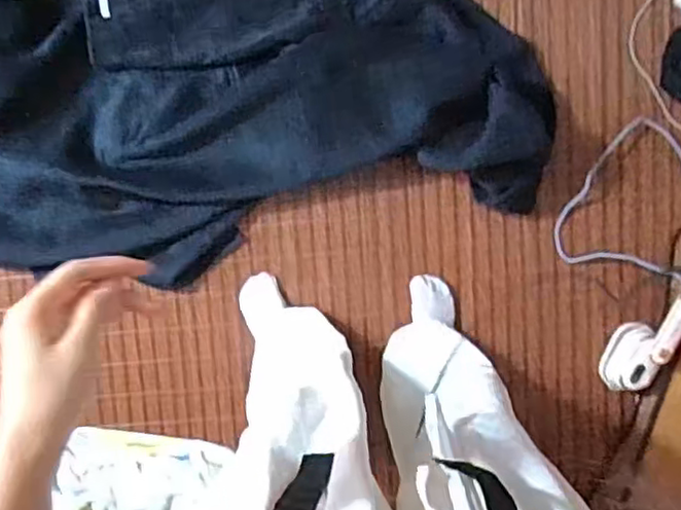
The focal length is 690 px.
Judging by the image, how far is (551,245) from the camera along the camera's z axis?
1282 millimetres

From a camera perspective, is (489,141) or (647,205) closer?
(489,141)

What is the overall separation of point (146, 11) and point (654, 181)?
0.933m

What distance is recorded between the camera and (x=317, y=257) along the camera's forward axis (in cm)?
126.5

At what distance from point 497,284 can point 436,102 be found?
1.180 ft

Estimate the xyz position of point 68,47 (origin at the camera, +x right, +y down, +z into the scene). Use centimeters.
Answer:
(-46.2, -34.9, 114.5)

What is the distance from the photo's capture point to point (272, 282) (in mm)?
1266

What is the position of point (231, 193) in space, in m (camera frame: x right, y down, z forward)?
(-0.198, -0.109, 1.231)

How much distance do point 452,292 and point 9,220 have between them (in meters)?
0.803

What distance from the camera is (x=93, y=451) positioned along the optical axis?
4.042 feet

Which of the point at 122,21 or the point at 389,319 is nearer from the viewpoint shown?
the point at 122,21

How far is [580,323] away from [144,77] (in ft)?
2.942

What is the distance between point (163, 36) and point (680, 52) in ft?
2.913

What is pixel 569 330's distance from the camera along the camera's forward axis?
129.5cm

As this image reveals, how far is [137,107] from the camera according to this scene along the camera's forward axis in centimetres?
119.3

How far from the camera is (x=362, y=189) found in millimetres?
1255

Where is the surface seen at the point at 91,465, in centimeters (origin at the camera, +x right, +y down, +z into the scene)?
(-47.0, 39.5, 122.9)

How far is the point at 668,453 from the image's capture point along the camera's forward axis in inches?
50.50

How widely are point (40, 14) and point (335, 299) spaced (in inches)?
27.68

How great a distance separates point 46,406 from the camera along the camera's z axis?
38.4 cm
